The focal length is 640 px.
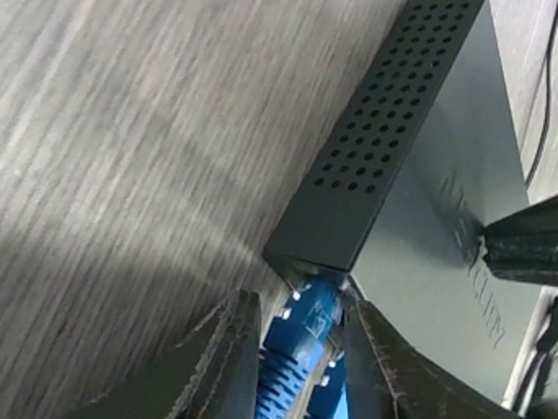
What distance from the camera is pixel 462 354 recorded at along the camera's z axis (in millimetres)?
215

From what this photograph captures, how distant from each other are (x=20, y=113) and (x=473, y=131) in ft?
0.444

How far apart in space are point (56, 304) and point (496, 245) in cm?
14.3

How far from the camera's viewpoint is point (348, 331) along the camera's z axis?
0.121 meters

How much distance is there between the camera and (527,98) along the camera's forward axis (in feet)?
1.029

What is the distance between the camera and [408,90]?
174 millimetres

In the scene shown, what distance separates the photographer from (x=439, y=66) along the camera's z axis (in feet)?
0.574

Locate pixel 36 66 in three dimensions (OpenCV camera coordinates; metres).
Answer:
(-0.039, -0.023, 0.105)

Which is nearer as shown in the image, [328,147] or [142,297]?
[142,297]

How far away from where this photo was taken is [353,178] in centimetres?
16.1

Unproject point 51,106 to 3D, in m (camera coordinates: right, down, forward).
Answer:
(-0.037, -0.017, 0.108)

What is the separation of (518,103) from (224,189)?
8.21 inches

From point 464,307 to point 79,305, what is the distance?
13.5cm

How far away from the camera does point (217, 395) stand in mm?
88

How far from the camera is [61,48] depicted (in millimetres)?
108

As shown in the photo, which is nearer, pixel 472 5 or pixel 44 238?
pixel 44 238

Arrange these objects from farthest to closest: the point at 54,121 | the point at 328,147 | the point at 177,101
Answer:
the point at 328,147
the point at 177,101
the point at 54,121

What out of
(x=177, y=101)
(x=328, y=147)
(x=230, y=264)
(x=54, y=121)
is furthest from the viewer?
(x=328, y=147)

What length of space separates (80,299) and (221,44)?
6.0 centimetres

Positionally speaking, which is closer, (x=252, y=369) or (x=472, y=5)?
(x=252, y=369)

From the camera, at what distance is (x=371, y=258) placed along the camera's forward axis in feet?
0.500

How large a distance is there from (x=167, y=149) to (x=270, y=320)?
5.8cm

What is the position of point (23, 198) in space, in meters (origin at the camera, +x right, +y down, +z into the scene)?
(-0.041, -0.002, 0.106)
